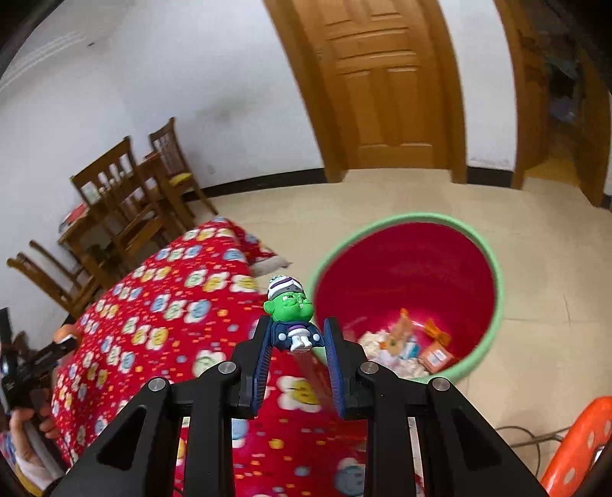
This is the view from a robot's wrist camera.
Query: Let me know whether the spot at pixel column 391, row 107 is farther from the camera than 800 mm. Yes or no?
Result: Yes.
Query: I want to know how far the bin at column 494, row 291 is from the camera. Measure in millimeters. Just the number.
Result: 195
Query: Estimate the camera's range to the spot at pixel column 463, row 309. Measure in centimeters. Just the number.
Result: 30.2
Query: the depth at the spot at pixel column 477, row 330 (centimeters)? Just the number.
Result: 23.4
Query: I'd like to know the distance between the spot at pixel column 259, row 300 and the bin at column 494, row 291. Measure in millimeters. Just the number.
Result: 271
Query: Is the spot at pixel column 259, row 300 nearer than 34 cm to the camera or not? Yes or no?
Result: Yes.
